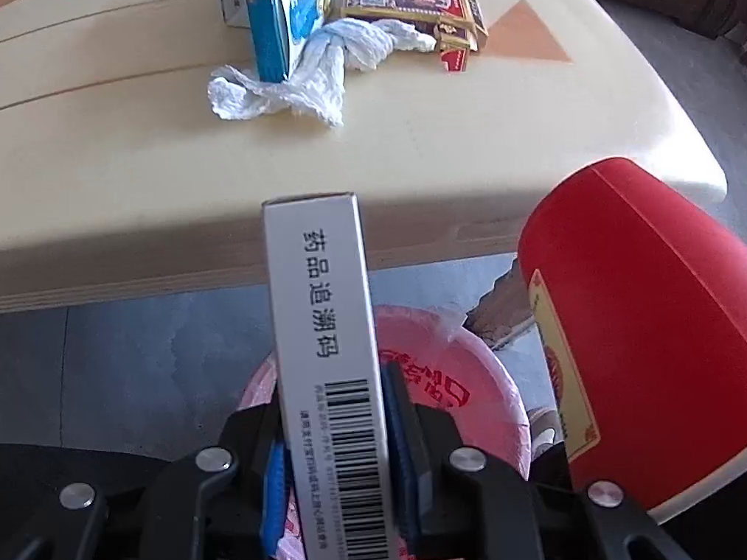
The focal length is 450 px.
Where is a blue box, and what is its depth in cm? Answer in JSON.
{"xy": [286, 6], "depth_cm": 20.3}
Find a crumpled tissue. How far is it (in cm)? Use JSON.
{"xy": [312, 71], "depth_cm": 24.0}
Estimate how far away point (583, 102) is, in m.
0.28
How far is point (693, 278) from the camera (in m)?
0.07
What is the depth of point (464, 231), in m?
0.25
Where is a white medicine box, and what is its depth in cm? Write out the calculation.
Pixel: (328, 373)
Opposite edges: (280, 398), (381, 386)
Size in pixels = √((381 - 280)² + (398 - 386)²) = 102 px
Real size ≈ 2.0 cm
Depth = focal length × real size / size in pixels = 450 × 2.0 / 102 = 8.8 cm
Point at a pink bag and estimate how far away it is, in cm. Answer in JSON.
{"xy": [453, 381], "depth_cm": 45.1}
